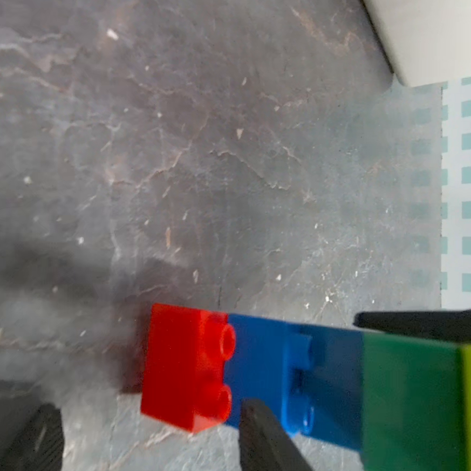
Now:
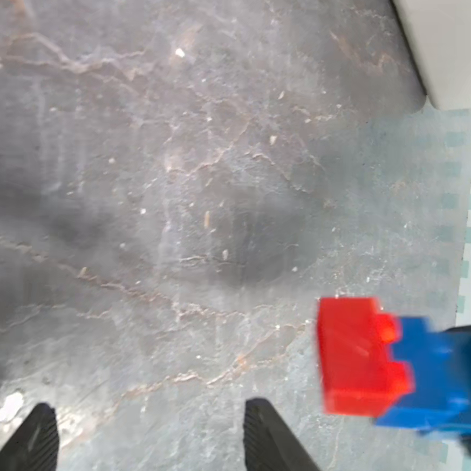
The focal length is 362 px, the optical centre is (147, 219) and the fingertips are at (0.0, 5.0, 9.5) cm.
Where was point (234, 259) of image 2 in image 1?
[207, 279]
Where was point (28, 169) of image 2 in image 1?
out of view
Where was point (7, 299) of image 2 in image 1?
out of view
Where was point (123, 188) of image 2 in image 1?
[49, 214]
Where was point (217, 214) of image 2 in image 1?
[180, 229]
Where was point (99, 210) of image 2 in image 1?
[15, 249]
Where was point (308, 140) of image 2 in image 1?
[279, 130]
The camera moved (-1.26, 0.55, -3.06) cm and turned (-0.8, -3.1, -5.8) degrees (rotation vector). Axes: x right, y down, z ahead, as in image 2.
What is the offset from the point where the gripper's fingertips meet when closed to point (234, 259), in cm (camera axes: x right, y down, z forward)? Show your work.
In image 1: (207, 279)
Lens distortion: small
Corrected for the turn = (207, 279) rotated by (0.8, 3.1, 5.8) degrees = (221, 281)
Shift in y = 281 - 259 = 22 px
Pixels from centre = 281 - 219 = 62 px
Depth = (focal length * move down - pixels from centre * move ahead) / shift = (362 * 0.55 - 62 * (-3.06)) / 22 = (199.1 - (-189.72)) / 22 = 388.82 / 22 = 17.7 cm
Right of the camera ≈ 4.3 cm
Down from the camera ≈ 1.8 cm
Offset = (right, down, depth) - fingertips = (4.3, 1.8, 17.7) - (0.0, 5.0, 9.5) = (4.3, -3.2, 8.2) cm
Between the fingers? no
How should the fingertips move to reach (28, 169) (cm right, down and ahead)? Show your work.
In image 1: out of view, so can't triangulate
Depth by eye ≈ 10.7 cm
Right of the camera = (x - centre x) * depth / focal length = (28 - 147) * 10.7 / 362 = -3.5 cm
Down from the camera = (y - centre y) * depth / focal length = (169 - 219) * 10.7 / 362 = -1.5 cm
Offset = (right, down, depth) - fingertips = (-3.5, -1.5, 10.7) - (0.0, 5.0, 9.5) = (-3.5, -6.5, 1.2) cm
Between the fingers? no
